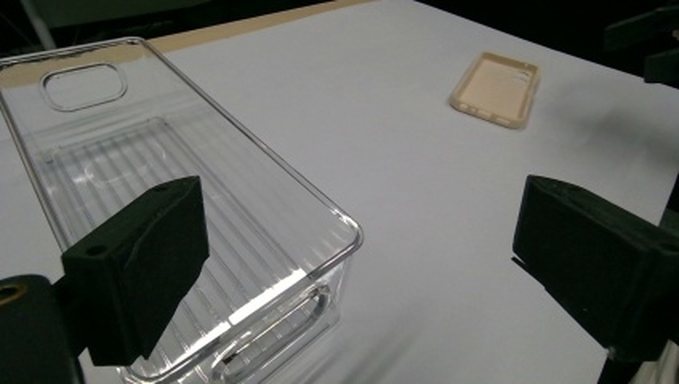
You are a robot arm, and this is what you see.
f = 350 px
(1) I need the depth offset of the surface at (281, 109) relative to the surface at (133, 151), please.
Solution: by 6.7 centimeters
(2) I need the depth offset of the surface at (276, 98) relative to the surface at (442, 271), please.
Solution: by 13.4 centimeters
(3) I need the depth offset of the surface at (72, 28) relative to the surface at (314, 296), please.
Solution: by 133.2 centimeters
